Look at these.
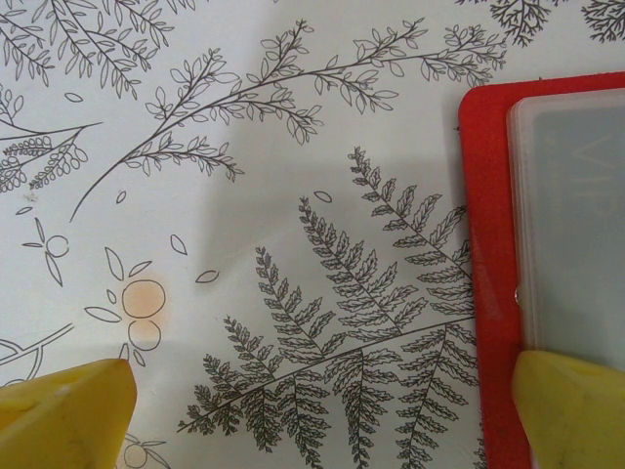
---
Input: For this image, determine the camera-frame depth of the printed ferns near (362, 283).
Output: 10.2 cm
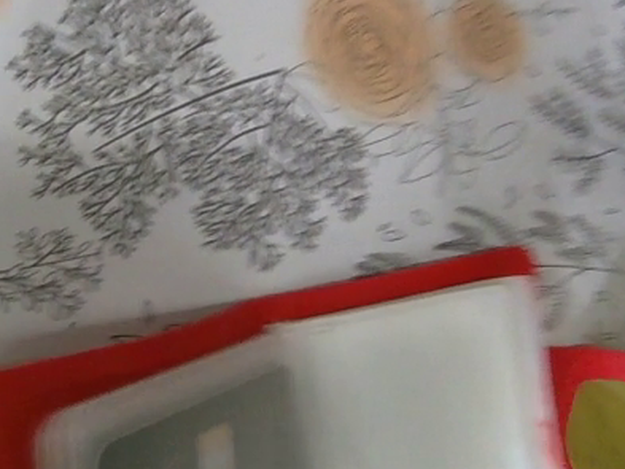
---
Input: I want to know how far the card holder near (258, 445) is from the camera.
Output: 12.6 cm
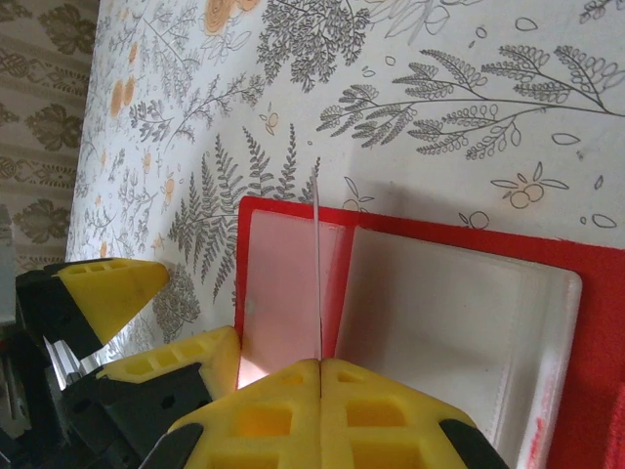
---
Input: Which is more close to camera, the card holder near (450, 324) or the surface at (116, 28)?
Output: the card holder near (450, 324)
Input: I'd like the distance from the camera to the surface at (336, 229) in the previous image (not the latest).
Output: 15.1 cm
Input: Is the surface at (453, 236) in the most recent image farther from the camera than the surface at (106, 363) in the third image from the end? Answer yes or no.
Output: yes
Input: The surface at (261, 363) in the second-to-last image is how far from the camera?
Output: 13.0 cm
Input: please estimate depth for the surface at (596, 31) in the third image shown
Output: 9.7 cm
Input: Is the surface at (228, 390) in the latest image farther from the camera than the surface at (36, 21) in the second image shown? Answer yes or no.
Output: yes
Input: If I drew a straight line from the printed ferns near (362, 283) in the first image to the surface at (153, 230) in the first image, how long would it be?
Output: 6.0 cm
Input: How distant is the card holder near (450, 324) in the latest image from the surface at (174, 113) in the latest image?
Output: 25.6 cm
